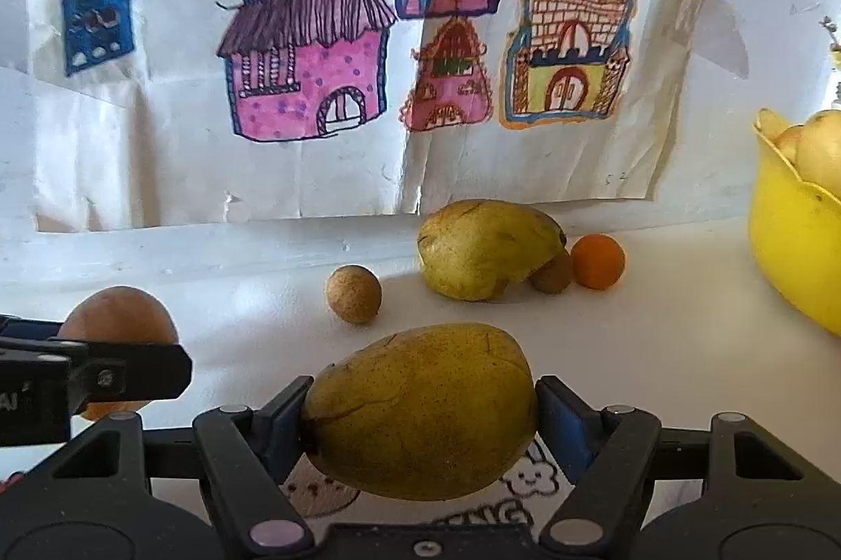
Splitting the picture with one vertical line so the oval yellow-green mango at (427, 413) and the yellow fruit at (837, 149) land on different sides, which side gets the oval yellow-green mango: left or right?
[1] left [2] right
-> 1
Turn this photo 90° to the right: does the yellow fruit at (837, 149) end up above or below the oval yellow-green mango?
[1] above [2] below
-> 2
